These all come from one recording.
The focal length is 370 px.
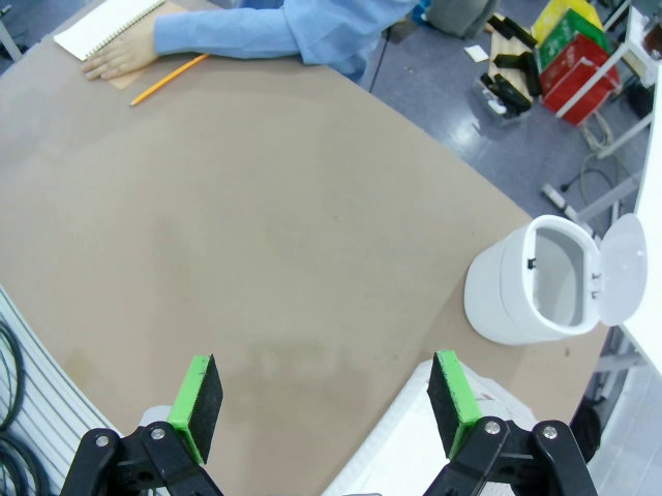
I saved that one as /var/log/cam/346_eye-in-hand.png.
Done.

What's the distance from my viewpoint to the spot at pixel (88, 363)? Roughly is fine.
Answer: around 39cm
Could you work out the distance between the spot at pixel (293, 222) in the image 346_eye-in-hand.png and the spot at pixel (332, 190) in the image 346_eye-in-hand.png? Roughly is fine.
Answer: around 7cm
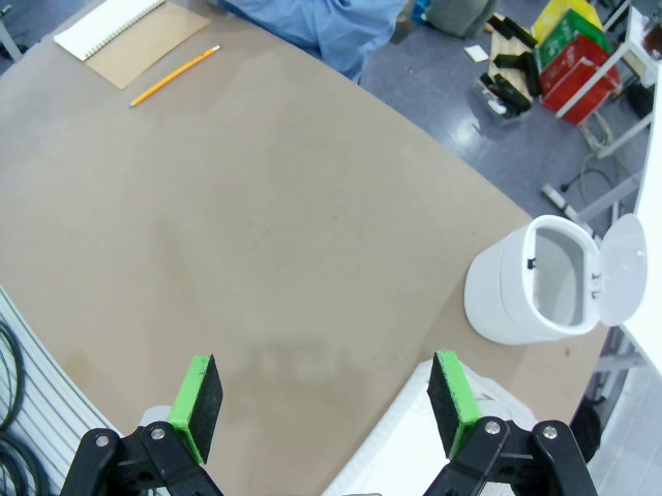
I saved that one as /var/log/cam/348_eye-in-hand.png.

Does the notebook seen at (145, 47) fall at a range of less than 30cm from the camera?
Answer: no
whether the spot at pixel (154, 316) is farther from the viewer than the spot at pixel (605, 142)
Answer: no
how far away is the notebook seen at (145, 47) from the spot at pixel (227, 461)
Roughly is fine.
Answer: around 66cm
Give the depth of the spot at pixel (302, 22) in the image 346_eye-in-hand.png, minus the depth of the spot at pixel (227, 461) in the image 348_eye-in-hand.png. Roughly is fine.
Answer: 10cm
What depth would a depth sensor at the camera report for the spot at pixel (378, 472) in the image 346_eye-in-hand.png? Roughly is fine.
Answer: around 40cm
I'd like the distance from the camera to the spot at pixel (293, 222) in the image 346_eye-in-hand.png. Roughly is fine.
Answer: around 48cm
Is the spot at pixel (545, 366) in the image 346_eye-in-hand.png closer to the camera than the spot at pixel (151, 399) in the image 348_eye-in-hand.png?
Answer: no
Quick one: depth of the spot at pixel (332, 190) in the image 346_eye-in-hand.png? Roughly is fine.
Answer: around 50cm
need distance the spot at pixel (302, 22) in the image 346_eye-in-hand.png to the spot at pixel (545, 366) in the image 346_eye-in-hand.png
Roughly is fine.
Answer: around 62cm
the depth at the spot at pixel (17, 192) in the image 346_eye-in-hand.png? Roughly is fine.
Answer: around 43cm
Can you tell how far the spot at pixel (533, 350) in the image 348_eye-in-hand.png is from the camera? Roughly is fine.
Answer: around 48cm
